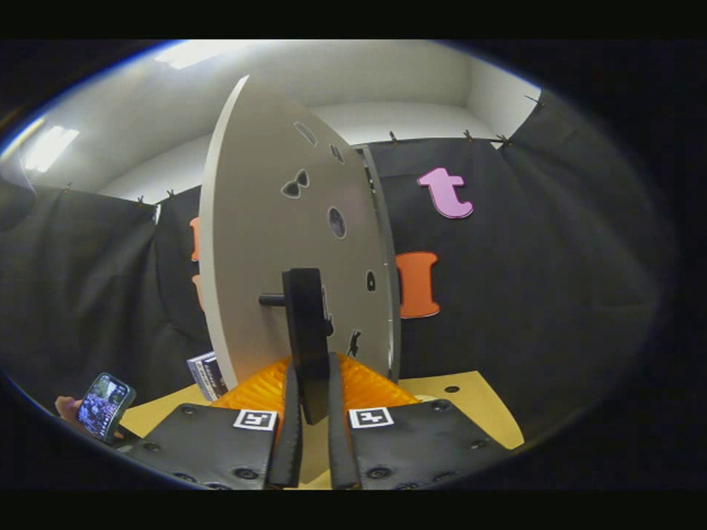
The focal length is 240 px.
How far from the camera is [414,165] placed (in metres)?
0.959

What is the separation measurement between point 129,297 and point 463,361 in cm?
171.8

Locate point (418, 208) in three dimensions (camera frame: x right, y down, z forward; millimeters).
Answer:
(275, -265, 952)

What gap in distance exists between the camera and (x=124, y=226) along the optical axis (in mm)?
895

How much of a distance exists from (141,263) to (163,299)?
0.286 m

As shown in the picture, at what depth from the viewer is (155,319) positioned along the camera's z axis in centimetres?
99.1

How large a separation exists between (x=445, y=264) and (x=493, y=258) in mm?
223

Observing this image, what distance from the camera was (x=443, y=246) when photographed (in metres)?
0.930

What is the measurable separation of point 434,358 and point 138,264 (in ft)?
5.340

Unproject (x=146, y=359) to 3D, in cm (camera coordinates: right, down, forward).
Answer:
(-114.1, 61.7, 88.3)

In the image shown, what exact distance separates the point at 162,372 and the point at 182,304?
0.503 metres

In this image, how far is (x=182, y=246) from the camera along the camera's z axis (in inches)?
42.24

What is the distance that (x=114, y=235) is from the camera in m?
0.828

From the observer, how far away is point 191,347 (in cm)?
104.0

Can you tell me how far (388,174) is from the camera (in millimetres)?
974

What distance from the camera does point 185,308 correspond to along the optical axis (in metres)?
1.051

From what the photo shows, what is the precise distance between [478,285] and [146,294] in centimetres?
167.6

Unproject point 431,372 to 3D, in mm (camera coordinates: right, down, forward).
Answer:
(363, 528, 922)
